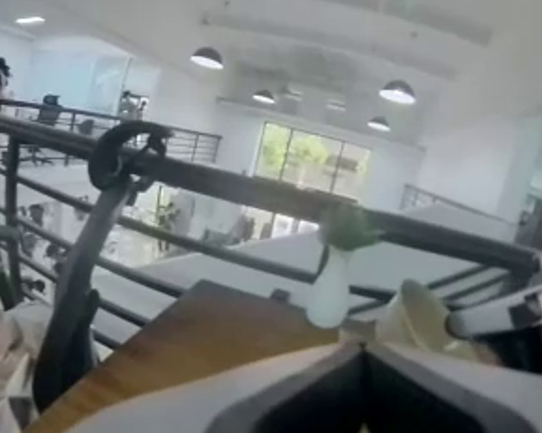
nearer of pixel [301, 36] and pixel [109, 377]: Pixel [109, 377]
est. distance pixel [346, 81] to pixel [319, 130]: 1.37 m
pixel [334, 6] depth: 3.94 m
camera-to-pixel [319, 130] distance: 6.55 m
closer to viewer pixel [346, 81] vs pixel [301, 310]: Pixel [301, 310]
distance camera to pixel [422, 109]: 5.87 m
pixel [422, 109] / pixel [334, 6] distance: 3.41 m
